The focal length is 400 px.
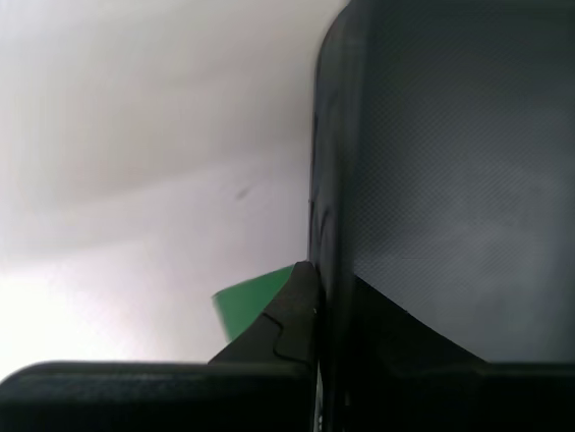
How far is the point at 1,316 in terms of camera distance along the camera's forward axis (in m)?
0.129

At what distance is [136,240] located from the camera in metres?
0.134

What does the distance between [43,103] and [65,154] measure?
0.054 feet

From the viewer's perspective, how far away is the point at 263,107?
0.134m

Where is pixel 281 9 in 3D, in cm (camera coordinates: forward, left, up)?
(13.0, 0.2, 6.8)

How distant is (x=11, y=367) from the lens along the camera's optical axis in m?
0.132

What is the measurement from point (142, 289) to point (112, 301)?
0.036 ft

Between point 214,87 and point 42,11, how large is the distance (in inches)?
2.13

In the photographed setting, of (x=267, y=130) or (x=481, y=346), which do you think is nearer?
(x=267, y=130)

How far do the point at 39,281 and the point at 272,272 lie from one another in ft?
0.256

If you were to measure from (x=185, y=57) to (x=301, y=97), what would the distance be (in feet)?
0.132

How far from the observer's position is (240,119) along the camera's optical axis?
134 mm

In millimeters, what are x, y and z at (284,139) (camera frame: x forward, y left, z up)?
(138, 1, 27)

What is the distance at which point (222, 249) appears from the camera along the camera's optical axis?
140 millimetres

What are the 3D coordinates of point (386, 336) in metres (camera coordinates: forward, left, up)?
(0.064, -0.016, -0.019)

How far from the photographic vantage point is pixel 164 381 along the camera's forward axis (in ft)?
0.110

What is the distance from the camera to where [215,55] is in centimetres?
12.8

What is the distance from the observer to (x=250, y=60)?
131 millimetres

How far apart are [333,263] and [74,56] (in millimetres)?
100

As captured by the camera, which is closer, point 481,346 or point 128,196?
point 128,196
